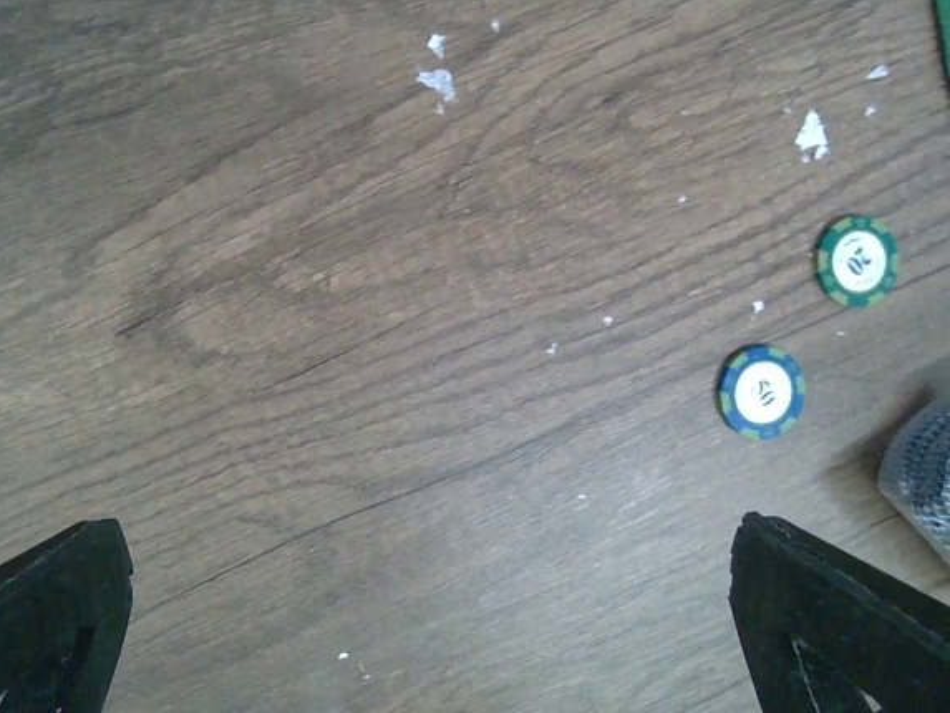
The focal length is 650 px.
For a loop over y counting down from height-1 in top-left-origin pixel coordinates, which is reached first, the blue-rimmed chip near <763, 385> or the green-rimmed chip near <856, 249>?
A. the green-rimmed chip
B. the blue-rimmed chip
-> B. the blue-rimmed chip
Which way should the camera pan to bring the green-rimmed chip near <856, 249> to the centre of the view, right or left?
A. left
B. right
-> B. right
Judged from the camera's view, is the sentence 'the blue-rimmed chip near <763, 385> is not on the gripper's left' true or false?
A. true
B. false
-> A. true
